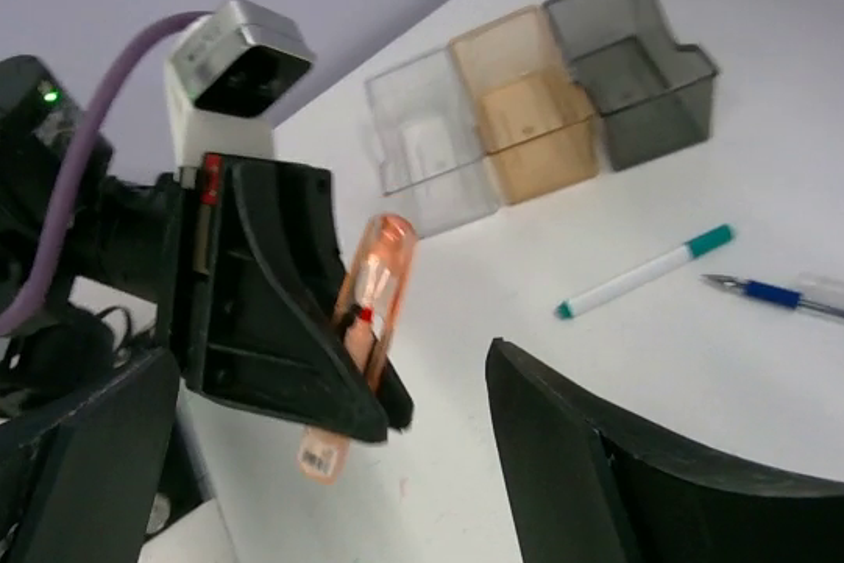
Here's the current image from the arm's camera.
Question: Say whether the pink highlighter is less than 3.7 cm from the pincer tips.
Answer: No

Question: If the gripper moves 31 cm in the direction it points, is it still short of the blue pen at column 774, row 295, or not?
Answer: No

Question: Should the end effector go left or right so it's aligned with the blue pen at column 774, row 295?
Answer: Right

